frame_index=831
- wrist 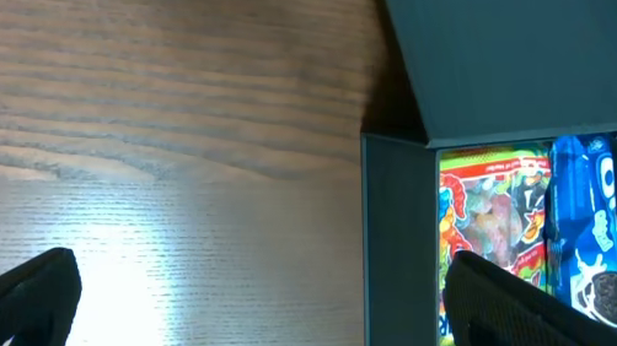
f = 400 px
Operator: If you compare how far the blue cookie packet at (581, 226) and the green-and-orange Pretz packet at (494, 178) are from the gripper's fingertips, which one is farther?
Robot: The blue cookie packet
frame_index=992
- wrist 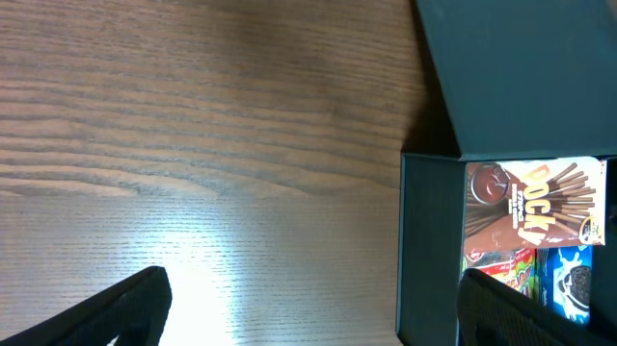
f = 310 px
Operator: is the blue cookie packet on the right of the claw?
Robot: Yes
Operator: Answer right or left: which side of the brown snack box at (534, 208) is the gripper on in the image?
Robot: Left
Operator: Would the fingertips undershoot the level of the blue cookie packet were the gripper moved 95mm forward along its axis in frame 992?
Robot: Yes
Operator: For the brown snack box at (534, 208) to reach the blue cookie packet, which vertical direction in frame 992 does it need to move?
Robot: Down
